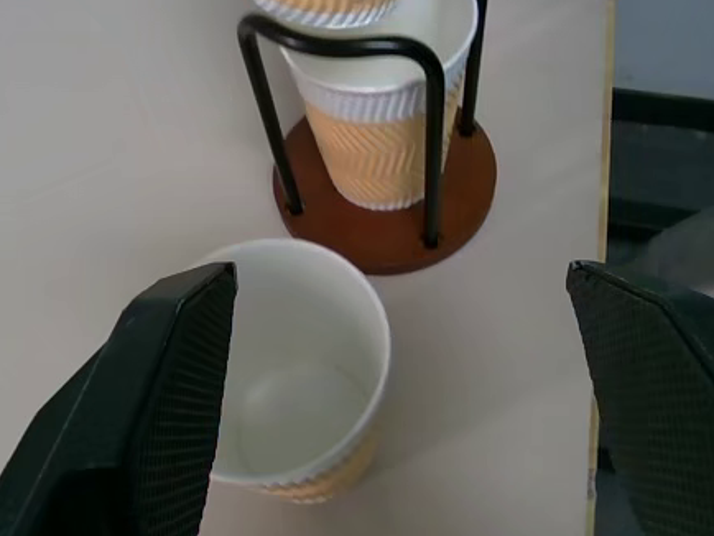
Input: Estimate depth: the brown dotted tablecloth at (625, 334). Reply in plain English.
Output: I can't see the brown dotted tablecloth here.
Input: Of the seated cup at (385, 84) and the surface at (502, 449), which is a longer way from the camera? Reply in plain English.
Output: Out of the seated cup at (385, 84) and the surface at (502, 449), the one further from the camera is the surface at (502, 449).
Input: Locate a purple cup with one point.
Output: There isn't a purple cup in this view.
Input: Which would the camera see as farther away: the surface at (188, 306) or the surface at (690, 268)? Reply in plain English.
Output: Comparing how far the surface at (188, 306) and the surface at (690, 268) are from the camera, the farther is the surface at (690, 268).
